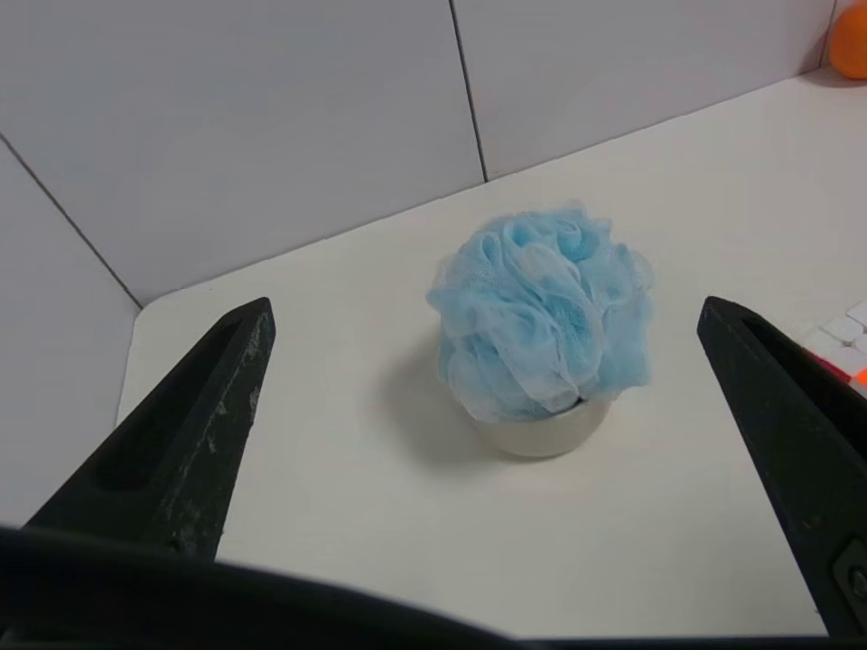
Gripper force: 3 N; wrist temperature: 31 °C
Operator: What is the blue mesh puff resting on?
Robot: A small whitish bowl or cup
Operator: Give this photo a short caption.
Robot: Gripper facing a tabletop
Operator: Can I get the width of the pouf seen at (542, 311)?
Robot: 11.8 centimetres
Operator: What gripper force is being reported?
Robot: The reported gripper force is 3 N.
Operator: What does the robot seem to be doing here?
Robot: It seems to be reaching to pick up the blue mesh bath puff, or to have just put it down.
